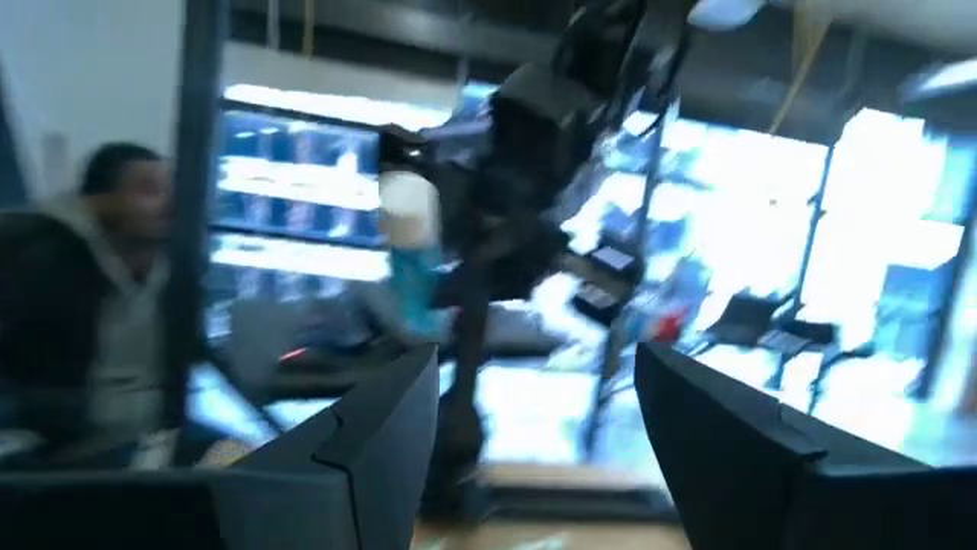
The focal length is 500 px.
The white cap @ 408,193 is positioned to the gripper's left.
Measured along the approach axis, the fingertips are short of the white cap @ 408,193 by 0.090 m.
